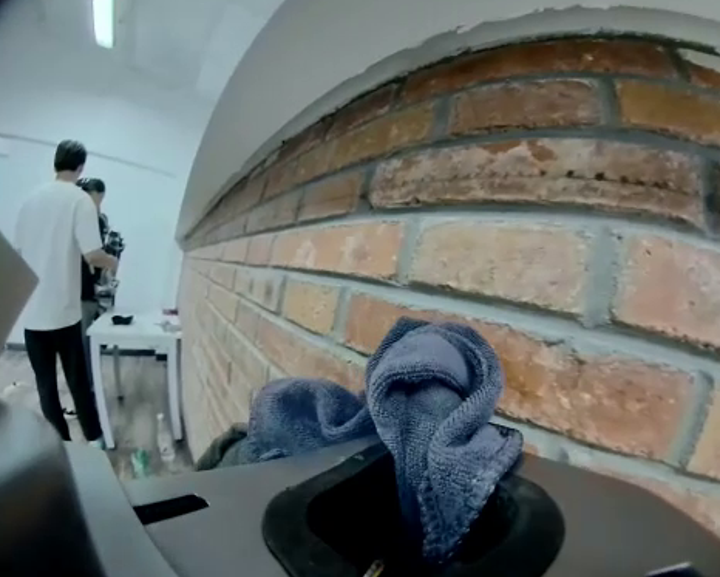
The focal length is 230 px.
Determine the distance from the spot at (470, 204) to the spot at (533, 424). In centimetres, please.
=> 13.3 cm.
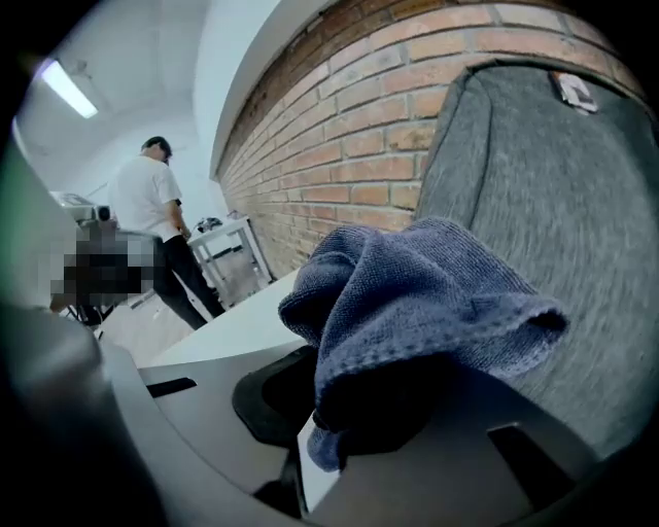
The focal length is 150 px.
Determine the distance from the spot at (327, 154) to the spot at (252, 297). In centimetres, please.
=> 41.9 cm.
